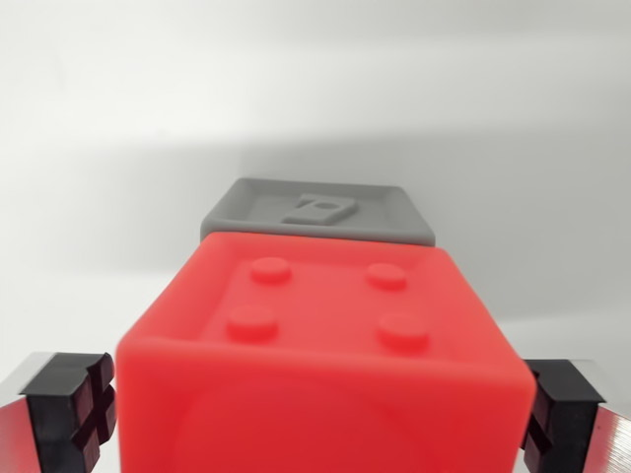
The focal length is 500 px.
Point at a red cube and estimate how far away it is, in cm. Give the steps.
Pixel: (290, 354)
Endpoints: (117, 352), (515, 352)
Span in the image = 515 − 117 = 398 px
True span ≈ 5.3 cm
Depth = focal length × true span ÷ span in the image = 500 × 5.3 ÷ 398 = 6.7 cm
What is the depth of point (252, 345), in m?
0.07
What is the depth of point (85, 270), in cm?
17.5
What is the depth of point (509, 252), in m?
0.17
